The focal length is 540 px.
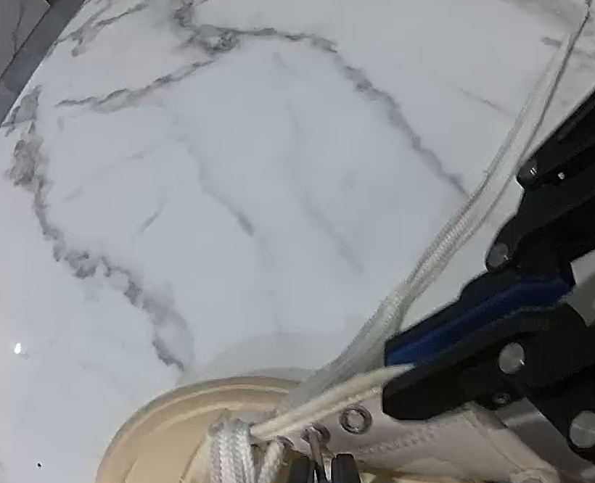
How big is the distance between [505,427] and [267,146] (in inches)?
9.36

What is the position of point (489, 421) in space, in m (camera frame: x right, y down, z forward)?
(0.056, 0.051, 0.144)

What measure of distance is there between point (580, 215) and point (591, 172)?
11 millimetres

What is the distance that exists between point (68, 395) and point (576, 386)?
0.29m

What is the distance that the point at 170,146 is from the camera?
14.53 inches

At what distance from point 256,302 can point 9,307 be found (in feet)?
0.67

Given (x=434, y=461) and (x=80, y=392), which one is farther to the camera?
(x=80, y=392)

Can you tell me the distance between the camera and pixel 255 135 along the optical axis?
1.133ft

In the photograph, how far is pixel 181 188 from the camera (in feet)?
1.13

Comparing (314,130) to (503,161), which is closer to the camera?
(503,161)

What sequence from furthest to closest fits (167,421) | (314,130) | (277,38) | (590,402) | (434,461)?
(277,38), (314,130), (167,421), (434,461), (590,402)

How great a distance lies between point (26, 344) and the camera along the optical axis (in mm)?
335

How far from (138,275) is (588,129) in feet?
0.88

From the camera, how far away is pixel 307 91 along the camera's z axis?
1.147 feet

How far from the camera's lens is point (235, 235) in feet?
1.03

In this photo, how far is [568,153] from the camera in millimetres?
130

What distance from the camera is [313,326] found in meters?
0.27

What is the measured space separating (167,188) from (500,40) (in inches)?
9.34

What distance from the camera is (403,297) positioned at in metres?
0.26

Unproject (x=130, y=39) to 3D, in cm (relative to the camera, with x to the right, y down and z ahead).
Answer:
(-15.3, -19.1, 46.2)

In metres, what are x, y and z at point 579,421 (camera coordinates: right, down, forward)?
(0.055, 0.033, 0.090)

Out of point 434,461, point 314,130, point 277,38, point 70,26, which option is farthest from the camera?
point 70,26

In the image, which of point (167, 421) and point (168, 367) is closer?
point (167, 421)
